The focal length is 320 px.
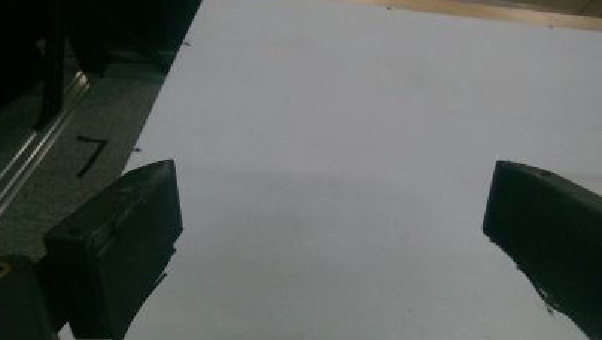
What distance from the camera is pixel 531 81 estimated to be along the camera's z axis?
301 millimetres

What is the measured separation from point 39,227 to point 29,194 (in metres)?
0.13

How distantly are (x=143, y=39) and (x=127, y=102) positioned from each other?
0.920ft

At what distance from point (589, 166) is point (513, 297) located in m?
0.14

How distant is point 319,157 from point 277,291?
8.9cm

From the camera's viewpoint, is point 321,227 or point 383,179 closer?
point 321,227

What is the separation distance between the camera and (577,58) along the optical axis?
0.34 metres

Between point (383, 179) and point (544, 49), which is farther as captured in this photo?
point (544, 49)

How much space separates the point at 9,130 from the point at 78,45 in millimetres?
396

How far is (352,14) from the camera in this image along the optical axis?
34.6cm

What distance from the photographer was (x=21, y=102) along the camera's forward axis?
117.2cm

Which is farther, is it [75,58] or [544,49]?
[75,58]

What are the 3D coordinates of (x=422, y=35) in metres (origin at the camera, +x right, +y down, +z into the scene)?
(0.126, -0.140, 0.335)

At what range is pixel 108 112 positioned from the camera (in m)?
1.21

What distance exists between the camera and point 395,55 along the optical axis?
300mm

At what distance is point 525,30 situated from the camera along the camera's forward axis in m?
0.37

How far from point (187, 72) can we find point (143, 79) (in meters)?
1.30

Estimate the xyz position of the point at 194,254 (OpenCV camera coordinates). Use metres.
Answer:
(-0.051, 0.040, 0.155)

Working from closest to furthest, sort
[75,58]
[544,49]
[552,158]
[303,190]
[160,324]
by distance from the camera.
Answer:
[160,324] < [303,190] < [552,158] < [544,49] < [75,58]

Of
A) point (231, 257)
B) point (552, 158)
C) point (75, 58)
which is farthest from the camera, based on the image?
point (75, 58)

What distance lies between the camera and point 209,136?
0.677 ft

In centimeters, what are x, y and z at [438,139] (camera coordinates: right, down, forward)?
(9.9, -2.2, 23.2)

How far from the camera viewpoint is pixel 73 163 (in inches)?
40.88
